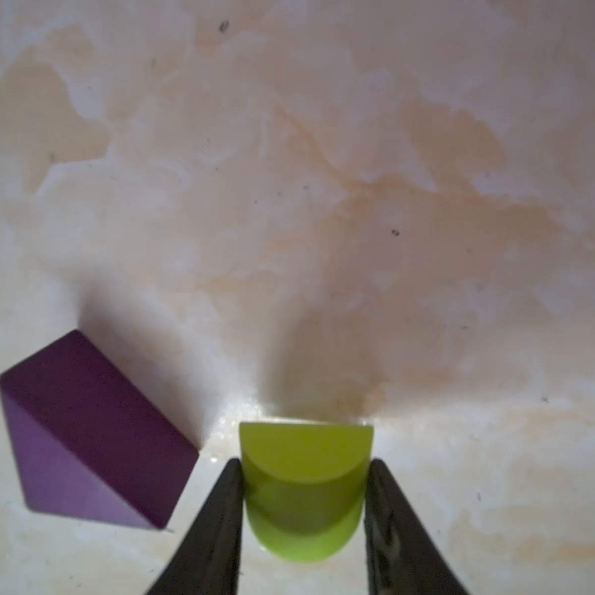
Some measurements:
width check, the lime-green block at [304, 461] vs 1.6 cm: is it wider
Reply YES or NO.
YES
length the purple triangle at [106, 461] please
Answer in centimetres. Leave out the unit.
5.6
How far is the purple triangle at [106, 461] away from the lime-green block at [304, 461] (centimetres)? Leave out the unit.
5.4
